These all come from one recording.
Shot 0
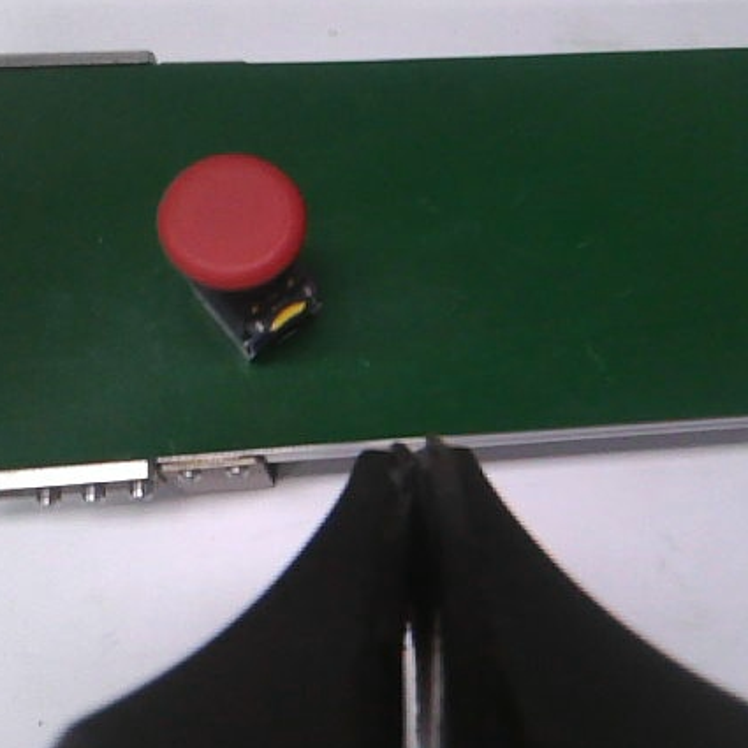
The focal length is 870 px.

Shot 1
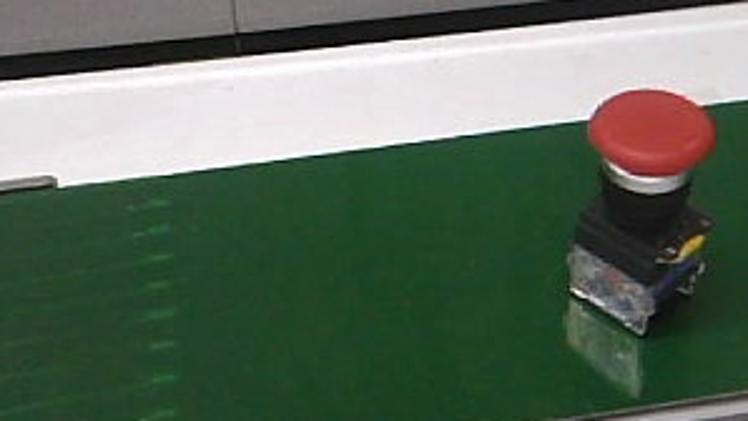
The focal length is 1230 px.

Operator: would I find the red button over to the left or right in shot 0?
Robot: Left.
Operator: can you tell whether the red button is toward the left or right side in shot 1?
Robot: Right.
